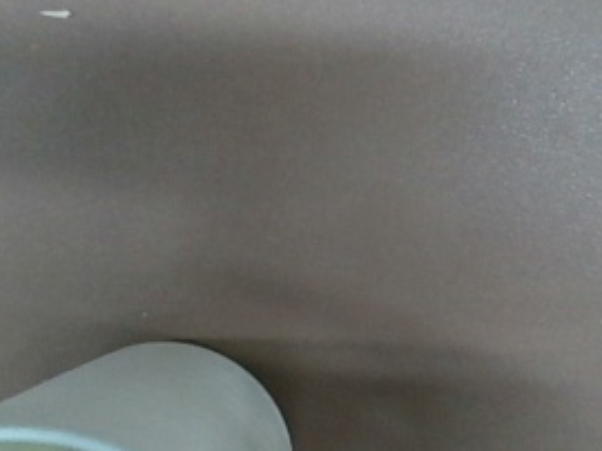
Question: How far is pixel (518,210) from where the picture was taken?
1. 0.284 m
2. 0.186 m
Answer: 2

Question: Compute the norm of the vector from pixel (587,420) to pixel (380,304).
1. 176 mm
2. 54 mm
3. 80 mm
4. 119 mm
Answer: 2

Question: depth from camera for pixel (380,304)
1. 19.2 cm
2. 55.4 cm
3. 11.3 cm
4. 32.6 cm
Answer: 1

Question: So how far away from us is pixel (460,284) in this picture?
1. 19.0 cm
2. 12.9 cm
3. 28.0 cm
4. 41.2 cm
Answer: 1

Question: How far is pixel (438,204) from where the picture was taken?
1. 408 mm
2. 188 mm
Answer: 2

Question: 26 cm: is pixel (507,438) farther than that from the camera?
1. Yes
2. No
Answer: 2

